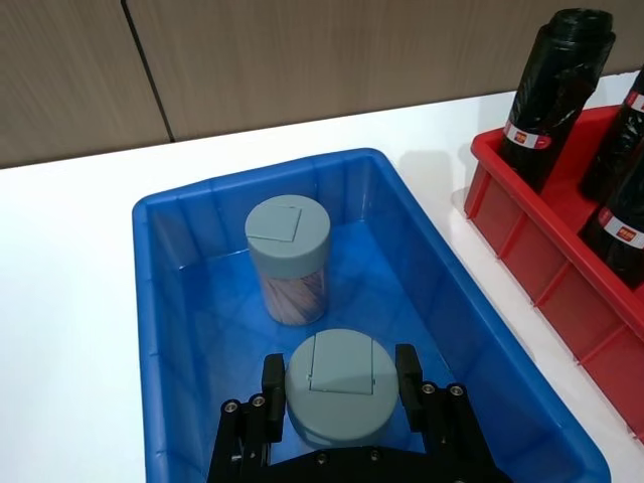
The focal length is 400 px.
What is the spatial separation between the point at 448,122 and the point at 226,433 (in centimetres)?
40.4

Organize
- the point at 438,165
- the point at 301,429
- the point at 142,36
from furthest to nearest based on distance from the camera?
the point at 438,165, the point at 142,36, the point at 301,429

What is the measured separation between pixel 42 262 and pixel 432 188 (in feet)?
1.111

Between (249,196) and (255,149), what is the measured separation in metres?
0.152

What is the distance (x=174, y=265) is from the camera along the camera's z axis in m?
0.287

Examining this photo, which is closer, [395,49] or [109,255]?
[109,255]

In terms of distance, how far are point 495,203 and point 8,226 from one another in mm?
405

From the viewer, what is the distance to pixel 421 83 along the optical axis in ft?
1.485

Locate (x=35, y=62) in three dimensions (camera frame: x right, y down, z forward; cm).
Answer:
(-24.4, -14.6, 33.2)

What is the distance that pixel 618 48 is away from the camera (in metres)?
0.493

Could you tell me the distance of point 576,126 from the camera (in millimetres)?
324

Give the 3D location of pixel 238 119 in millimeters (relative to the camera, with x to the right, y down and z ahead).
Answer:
(-91, -124, 423)

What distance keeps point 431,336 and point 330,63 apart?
290 mm

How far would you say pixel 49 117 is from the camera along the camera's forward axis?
367 mm

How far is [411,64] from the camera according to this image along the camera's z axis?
43.2cm

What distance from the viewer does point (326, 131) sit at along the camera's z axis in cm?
43.7

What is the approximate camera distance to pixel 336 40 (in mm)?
390

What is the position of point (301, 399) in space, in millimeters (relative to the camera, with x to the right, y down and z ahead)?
(-9, 69, 166)

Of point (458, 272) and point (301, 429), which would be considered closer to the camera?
point (301, 429)

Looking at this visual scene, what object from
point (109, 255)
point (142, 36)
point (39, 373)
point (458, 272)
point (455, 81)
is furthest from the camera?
point (455, 81)

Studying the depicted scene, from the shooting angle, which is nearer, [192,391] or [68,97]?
[192,391]

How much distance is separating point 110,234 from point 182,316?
124 millimetres

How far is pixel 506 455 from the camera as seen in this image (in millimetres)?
201
